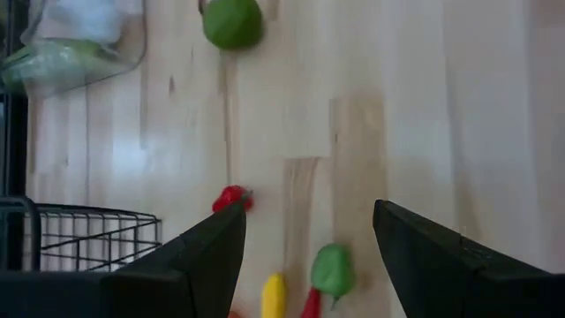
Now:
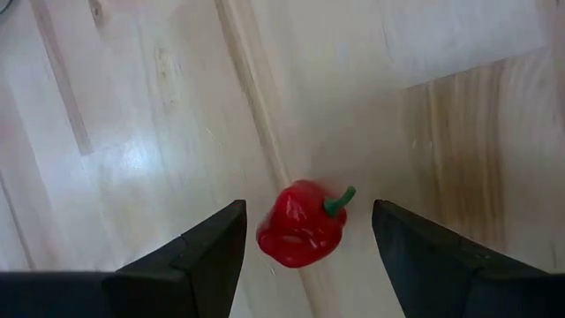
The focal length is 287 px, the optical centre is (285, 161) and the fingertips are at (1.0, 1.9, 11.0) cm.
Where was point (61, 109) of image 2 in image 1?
[137, 123]
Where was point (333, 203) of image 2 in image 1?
[245, 195]
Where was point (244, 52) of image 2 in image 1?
[231, 124]
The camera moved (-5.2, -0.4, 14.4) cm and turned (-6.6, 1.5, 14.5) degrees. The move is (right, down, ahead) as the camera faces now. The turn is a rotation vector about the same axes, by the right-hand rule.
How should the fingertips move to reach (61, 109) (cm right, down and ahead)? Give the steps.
Match in image 1: (137, 123)
Lens distortion: small
With the camera's turn undone = (137, 123) rotated by (6.6, -1.5, -14.5) degrees = (116, 129)
Disparity in x = 116 - 61 = 55 px
Pixels from centre = 116 - 285 = -169 px
Depth = (focal length * move right - pixels from centre * move ahead) / disparity = (287 * (-5.2) - (-169) * 14.4) / 55 = (-1492.4 - (-2433.6)) / 55 = 941.2 / 55 = 17.1 cm
Right of the camera ≈ -13.5 cm
Down from the camera ≈ -3.2 cm
Offset = (right, down, depth) - fingertips = (-13.5, -3.2, 17.1) - (1.0, 1.9, 11.0) = (-14.5, -5.1, 6.1) cm
Between the fingers? no
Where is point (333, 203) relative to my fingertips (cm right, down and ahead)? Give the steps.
Match in image 1: (245, 195)
Lens distortion: small
With the camera's turn undone = (245, 195) rotated by (6.6, -1.5, -14.5) degrees = (243, 172)
Disparity in x = 243 - 333 = -90 px
Pixels from centre = 243 - 285 = -42 px
Depth = (focal length * move right - pixels from centre * move ahead) / disparity = (287 * (-5.2) - (-42) * 14.4) / (-90) = (-1492.4 - (-604.8)) / (-90) = -887.6 / (-90) = 9.9 cm
Right of the camera = (x - centre x) * depth / focal length = (333 - 285) * 9.9 / 287 = 1.7 cm
Down from the camera = (y - centre y) * depth / focal length = (203 - 161) * 9.9 / 287 = 1.4 cm
Offset = (right, down, depth) - fingertips = (1.7, 1.4, 9.9) - (1.0, 1.9, 11.0) = (0.7, -0.5, -1.1) cm
Between the fingers? yes
